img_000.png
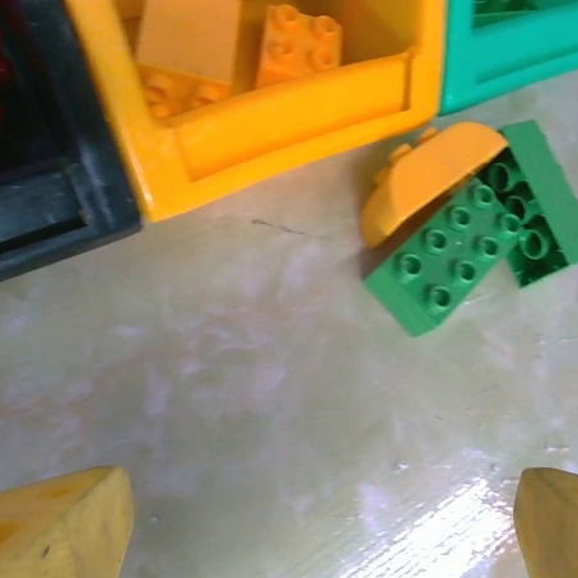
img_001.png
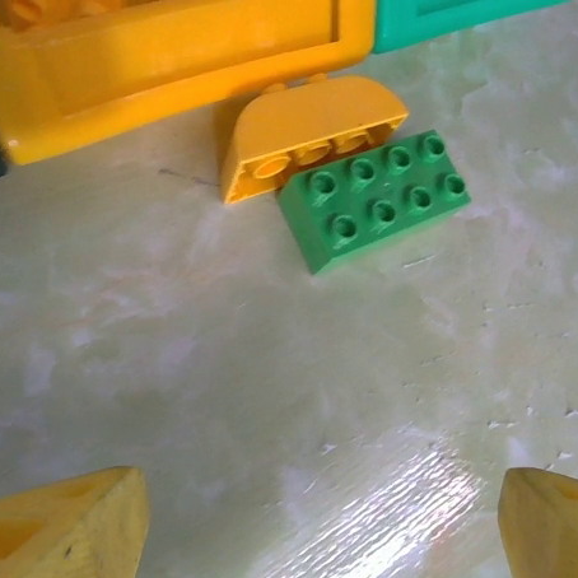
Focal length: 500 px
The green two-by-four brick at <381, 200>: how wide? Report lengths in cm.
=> 2.9cm.
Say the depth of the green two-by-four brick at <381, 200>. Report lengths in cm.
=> 16.8cm.
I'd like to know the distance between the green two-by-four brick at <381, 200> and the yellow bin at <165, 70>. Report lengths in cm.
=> 7.6cm.
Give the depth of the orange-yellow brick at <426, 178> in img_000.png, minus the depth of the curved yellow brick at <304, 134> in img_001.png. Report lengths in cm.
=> 3.1cm.
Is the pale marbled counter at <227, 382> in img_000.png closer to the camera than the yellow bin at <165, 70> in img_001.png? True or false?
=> False.
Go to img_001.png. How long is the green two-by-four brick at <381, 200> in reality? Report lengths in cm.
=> 6.5cm.
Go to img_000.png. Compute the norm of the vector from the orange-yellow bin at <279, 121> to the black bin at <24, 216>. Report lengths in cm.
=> 8.1cm.
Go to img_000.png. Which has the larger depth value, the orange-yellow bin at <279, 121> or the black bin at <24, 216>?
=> The orange-yellow bin.
